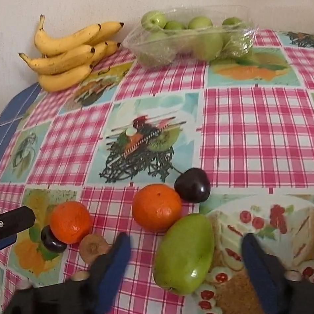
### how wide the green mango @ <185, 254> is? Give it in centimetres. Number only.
3.5

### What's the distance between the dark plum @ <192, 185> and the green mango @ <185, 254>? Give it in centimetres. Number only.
5.3

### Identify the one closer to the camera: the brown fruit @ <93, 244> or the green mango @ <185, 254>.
green mango

